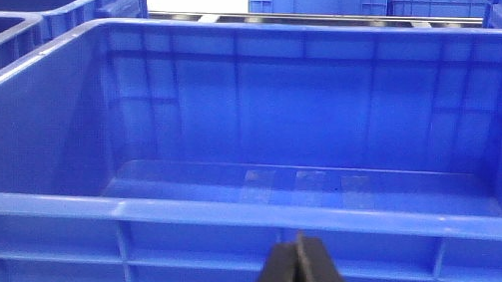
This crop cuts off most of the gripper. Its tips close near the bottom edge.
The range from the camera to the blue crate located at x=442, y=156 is 53.4 cm.
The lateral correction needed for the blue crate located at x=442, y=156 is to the right.
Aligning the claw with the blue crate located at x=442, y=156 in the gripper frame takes 16.2 cm to the right and 13.0 cm down.
